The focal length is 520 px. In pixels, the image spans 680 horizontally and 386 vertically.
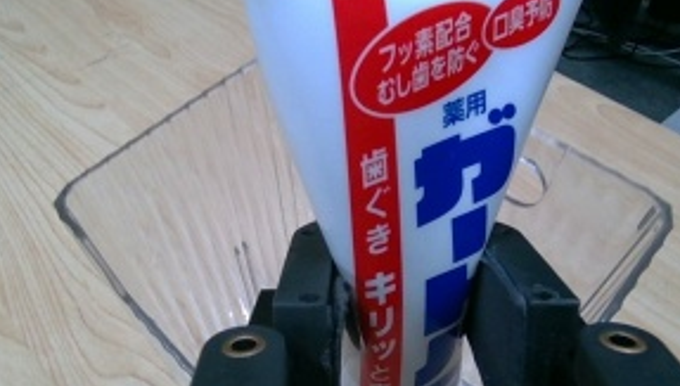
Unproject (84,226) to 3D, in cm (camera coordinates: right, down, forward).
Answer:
(-6.1, 0.8, 12.6)

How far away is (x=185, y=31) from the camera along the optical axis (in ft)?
1.233

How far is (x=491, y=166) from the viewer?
73 mm

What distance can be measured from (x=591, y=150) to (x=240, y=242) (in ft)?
0.712

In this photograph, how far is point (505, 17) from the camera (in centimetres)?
6.1

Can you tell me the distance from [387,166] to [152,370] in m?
0.171

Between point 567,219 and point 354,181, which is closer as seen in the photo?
point 354,181

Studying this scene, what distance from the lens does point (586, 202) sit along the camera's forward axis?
140 millimetres

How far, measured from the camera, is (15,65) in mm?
343

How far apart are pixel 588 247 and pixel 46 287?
21.8cm

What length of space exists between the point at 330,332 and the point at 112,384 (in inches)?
6.29

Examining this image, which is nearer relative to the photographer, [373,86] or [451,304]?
[373,86]

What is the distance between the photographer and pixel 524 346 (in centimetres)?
7.1

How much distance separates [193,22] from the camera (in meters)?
0.386

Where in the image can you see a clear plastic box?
[169,211]

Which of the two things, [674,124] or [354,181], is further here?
[674,124]

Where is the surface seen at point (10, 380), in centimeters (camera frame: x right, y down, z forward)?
(-12.6, 7.2, 19.8)

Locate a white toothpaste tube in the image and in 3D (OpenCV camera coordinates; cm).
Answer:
(418,176), at (1.1, -0.2, 6.9)

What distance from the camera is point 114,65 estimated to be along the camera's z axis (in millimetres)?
346
